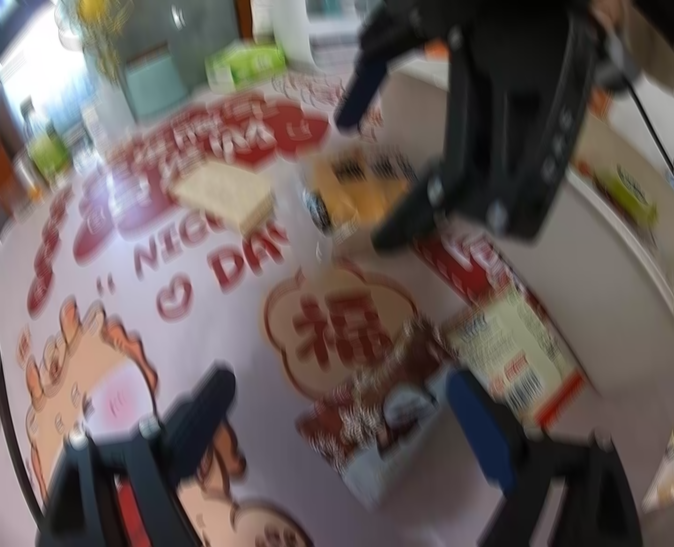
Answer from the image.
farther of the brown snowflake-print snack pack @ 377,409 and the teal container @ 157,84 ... The teal container.
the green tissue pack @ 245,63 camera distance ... 14.8 in.
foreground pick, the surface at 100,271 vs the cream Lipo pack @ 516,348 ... The cream Lipo pack @ 516,348.
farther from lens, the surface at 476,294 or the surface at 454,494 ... The surface at 476,294.
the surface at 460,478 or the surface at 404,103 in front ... The surface at 460,478.
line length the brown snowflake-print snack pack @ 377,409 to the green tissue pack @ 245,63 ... 20.8 in.
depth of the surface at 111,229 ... 8.1 in.
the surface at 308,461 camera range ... 4.2 in.
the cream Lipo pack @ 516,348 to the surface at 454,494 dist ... 3.0 in.
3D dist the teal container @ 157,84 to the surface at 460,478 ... 23.5 in.
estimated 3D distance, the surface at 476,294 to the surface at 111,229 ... 12.0 in.
